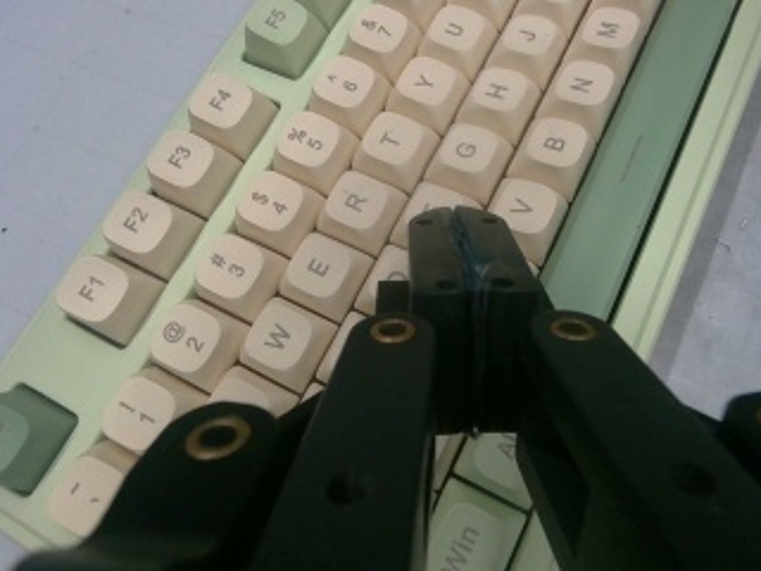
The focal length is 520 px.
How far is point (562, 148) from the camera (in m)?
0.124
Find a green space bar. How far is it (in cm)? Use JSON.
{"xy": [605, 224], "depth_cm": 11.8}
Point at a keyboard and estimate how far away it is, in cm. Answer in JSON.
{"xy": [543, 113], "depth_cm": 13.2}
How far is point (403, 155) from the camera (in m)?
0.129
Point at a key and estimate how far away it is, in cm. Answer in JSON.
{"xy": [108, 291], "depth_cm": 12.1}
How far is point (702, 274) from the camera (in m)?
0.139
